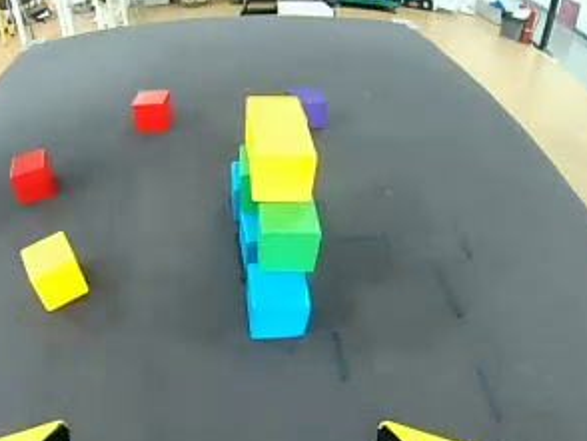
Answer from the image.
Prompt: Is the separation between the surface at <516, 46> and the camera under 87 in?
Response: No

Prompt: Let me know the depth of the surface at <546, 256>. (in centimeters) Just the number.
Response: 29.5

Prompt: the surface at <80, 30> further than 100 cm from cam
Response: Yes

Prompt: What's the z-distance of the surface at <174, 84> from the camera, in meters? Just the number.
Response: 0.449

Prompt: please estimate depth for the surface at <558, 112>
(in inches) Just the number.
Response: 94.8

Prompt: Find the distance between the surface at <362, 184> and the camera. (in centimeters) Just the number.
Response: 33.2

